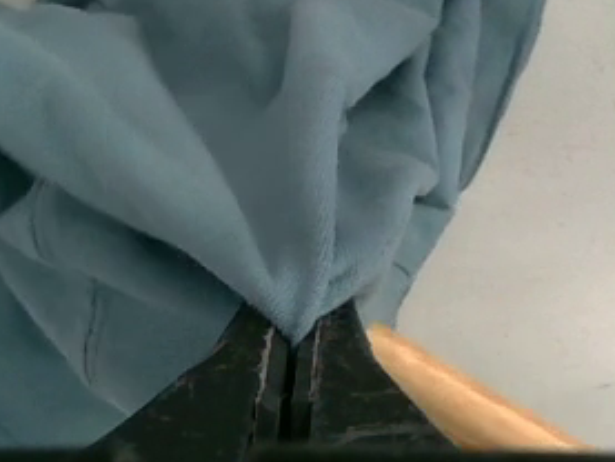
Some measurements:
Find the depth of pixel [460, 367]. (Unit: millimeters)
444
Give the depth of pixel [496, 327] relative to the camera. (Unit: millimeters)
454
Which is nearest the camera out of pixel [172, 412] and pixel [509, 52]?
pixel [172, 412]
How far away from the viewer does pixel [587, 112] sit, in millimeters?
484
